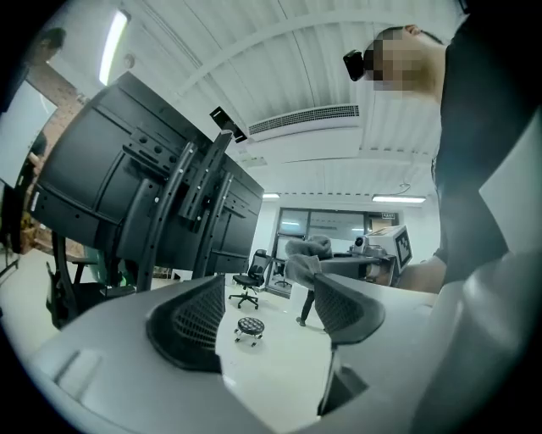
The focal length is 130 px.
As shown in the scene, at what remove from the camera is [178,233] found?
48.0 centimetres

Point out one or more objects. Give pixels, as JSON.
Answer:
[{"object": "cloth", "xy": [307, 253]}]

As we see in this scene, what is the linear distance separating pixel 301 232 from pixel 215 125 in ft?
11.514

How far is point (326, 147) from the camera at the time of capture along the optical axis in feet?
5.116

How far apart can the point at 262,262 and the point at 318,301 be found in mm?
2951

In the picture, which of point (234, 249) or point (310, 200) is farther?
point (310, 200)

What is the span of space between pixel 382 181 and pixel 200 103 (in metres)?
3.737

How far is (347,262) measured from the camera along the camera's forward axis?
14.7 centimetres

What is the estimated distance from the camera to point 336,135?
132.7cm

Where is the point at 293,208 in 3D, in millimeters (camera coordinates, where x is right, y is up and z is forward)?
(772, 192, 4270)

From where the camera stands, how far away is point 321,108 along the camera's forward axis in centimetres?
112.1

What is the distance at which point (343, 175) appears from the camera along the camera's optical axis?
2.491 meters

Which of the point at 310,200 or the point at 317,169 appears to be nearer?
the point at 317,169

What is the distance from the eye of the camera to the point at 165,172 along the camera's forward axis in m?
0.387

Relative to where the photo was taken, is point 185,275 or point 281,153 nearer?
point 281,153

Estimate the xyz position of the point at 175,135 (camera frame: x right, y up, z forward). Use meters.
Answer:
(-0.444, 0.373, 0.461)

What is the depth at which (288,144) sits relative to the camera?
5.543ft

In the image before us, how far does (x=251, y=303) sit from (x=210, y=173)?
9.397 feet
